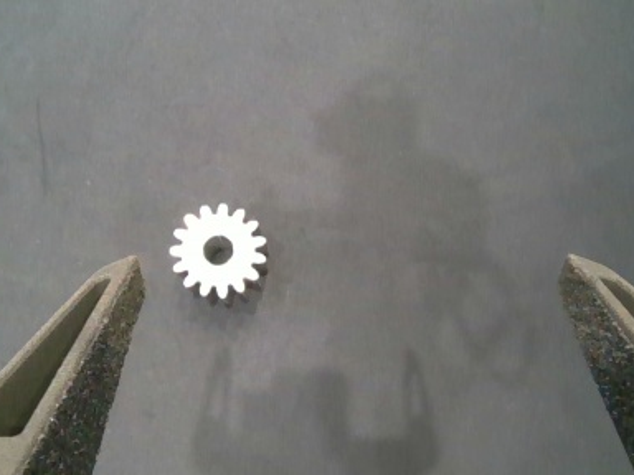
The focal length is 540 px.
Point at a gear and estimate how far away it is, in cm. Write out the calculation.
Location: (218, 253)
Endpoints: (183, 227), (259, 278)
Span in the image = sqrt((259 - 183)^2 + (278 - 227)^2) = 92 px
Physical span ≈ 4.8 cm
Depth = focal length * physical span / span in the image = 540 * 4.8 / 92 = 28.2 cm
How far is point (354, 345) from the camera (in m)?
0.304
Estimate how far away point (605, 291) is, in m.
0.109
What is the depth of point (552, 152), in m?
0.321
